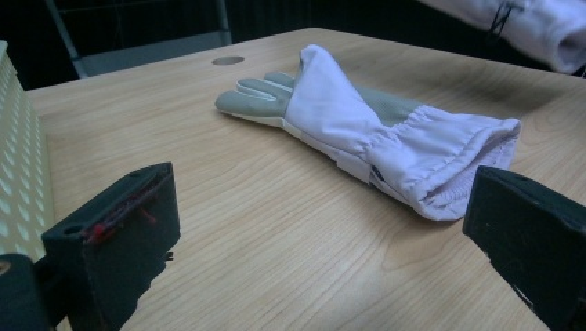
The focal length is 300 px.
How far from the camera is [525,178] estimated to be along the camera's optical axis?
7.8 centimetres

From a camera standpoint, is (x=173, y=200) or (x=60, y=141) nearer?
(x=173, y=200)

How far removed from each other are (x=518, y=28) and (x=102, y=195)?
13.11 inches

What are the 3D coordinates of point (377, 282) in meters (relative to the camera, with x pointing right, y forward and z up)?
(0.041, 0.144, -0.056)

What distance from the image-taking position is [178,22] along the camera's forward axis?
138.7 centimetres

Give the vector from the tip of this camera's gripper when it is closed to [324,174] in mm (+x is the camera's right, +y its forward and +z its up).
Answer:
(13, 103, 1)

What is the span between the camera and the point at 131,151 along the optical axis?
0.256m

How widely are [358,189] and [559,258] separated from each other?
139 mm

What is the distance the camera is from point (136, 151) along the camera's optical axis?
0.839 feet

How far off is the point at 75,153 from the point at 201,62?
26.1 centimetres

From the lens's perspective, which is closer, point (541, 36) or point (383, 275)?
point (383, 275)

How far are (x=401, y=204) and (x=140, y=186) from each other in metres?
0.156

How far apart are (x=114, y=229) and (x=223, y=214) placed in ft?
0.417

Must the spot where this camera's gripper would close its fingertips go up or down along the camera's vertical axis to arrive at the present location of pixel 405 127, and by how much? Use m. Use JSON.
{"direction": "up", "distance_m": 0.033}

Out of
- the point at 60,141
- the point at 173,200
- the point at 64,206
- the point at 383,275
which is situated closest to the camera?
the point at 173,200

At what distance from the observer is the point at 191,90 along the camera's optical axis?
1.212 feet

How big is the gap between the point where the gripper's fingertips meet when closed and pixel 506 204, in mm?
59

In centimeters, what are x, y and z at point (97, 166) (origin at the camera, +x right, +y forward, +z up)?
(-15.7, 23.8, 0.0)

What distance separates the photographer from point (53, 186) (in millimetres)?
218

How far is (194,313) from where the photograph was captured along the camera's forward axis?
135 millimetres

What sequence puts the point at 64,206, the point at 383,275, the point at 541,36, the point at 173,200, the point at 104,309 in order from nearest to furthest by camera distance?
the point at 104,309, the point at 173,200, the point at 383,275, the point at 64,206, the point at 541,36

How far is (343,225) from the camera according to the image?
17.6 centimetres

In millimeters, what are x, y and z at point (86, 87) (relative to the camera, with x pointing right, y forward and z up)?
(-276, 398, 105)

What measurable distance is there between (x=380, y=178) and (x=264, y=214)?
74mm

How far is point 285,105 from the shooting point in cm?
25.2

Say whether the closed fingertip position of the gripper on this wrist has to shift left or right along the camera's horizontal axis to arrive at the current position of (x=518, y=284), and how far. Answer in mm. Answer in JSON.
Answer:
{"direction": "right", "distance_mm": 46}
